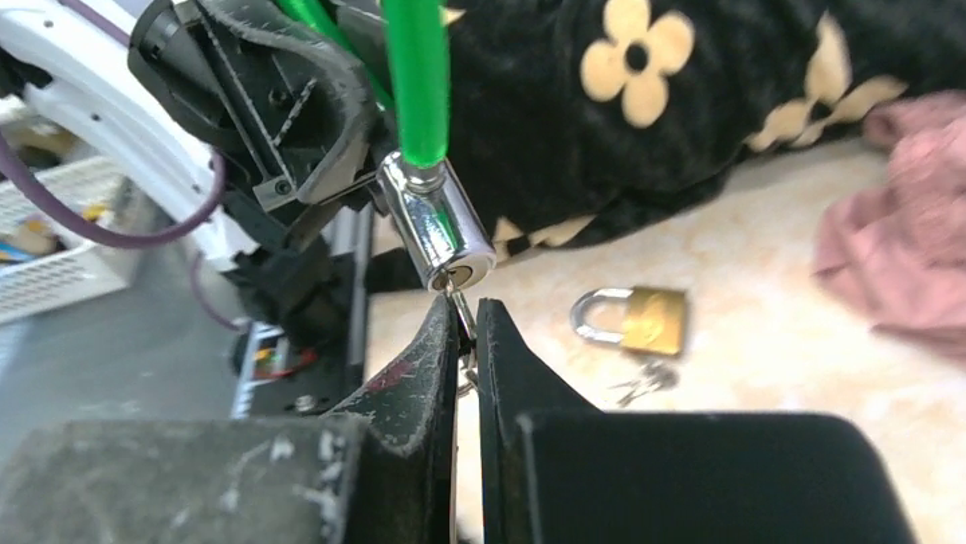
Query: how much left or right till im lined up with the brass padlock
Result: 148 mm right.
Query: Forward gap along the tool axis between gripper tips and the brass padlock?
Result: ~185 mm.
